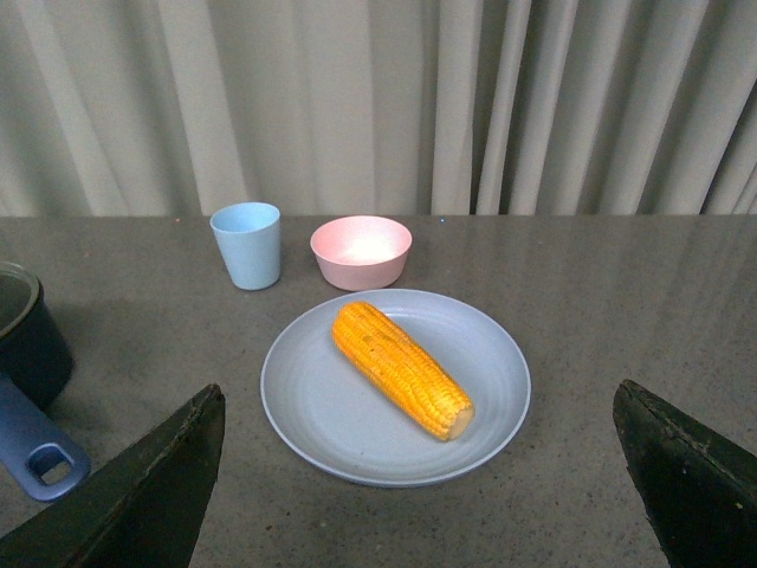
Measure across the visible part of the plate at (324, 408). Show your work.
Physical size ≈ 21.6 cm
Edges: (261, 388), (530, 388)
Size in the image = 530 − 261 = 269 px
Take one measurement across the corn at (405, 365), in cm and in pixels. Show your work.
Physical size ≈ 4.8 cm
Edges: (382, 390), (423, 347)
Size in the image = √((423 − 382)² + (390 − 347)²) = 59 px
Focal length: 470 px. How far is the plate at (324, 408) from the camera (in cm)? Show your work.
Distance from the camera = focal length × physical size / size in the image = 470 × 21.6 / 269 = 37.7 cm
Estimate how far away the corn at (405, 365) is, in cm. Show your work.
Distance from the camera = focal length × physical size / size in the image = 470 × 4.8 / 59 = 38.2 cm
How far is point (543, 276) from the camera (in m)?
0.568
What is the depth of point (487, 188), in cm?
69.2
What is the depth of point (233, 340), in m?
0.472
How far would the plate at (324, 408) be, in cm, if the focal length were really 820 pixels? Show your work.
Distance from the camera = focal length × physical size / size in the image = 820 × 21.6 / 269 = 65.8 cm
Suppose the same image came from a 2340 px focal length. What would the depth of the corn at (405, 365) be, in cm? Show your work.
Distance from the camera = focal length × physical size / size in the image = 2340 × 4.8 / 59 = 190.4 cm
